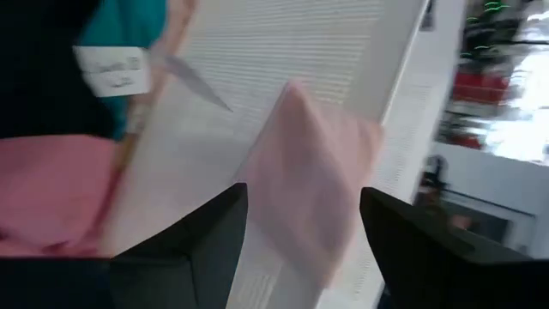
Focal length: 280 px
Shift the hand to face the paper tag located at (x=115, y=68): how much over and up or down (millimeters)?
126 left, 45 up

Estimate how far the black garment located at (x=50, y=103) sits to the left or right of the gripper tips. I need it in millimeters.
141 left

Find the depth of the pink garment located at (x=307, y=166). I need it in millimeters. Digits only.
146

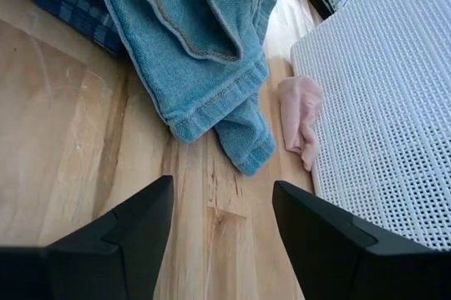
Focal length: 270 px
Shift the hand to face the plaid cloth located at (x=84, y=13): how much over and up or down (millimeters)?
69 left, 74 up

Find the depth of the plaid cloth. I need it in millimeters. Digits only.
139

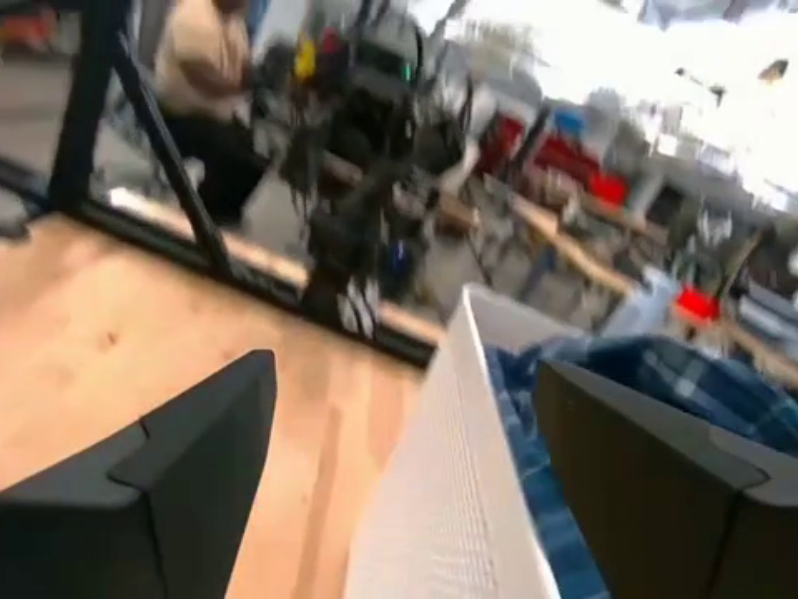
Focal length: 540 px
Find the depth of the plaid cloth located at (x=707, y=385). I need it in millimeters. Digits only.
211

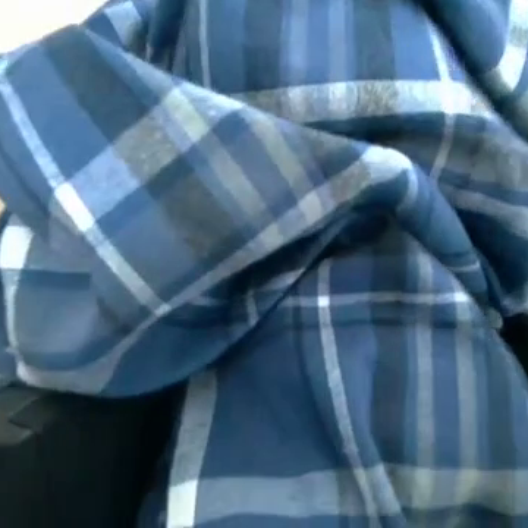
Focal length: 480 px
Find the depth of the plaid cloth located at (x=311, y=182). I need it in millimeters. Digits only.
66

